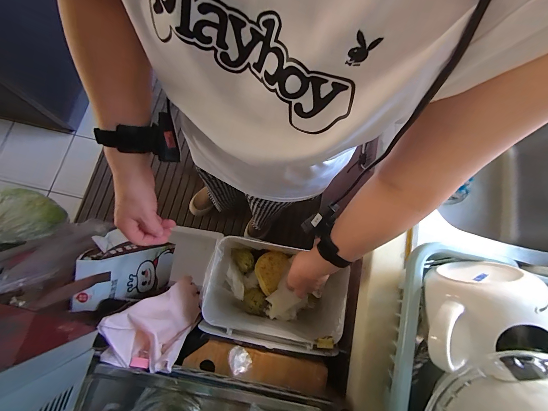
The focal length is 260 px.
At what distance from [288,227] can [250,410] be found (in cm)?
91.6

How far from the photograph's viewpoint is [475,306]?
0.903 ft

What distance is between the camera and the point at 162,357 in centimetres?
38.4

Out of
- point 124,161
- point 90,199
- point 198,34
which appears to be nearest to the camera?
point 198,34

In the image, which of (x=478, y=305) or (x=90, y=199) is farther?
(x=90, y=199)

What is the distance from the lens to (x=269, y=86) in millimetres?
217

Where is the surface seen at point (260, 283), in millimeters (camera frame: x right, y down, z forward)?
(-32, 190, 624)

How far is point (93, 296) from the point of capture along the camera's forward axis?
1.856 feet

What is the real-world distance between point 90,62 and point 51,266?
49.4 centimetres

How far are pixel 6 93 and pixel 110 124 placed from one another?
1.496m

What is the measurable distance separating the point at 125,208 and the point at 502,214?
926 mm

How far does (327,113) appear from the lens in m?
0.216

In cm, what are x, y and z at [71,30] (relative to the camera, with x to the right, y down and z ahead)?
(-21.4, -18.6, 27.1)

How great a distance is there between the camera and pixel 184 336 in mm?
444

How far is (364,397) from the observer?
39.6 centimetres

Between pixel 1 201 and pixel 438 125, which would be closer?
pixel 438 125

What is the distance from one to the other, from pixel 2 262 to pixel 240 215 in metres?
0.788

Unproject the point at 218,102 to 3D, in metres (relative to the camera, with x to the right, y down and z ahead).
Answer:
(-0.054, -0.101, 0.251)

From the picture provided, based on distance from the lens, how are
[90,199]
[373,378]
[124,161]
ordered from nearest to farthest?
[124,161]
[373,378]
[90,199]

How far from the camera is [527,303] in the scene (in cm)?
24.5

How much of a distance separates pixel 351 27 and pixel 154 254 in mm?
715

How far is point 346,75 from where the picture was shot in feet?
0.612

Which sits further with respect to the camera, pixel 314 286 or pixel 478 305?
pixel 314 286
